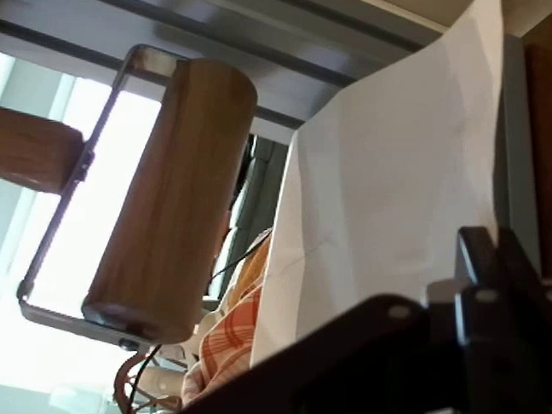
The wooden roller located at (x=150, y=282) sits 219 mm from the camera.
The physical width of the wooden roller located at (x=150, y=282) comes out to 36 mm.
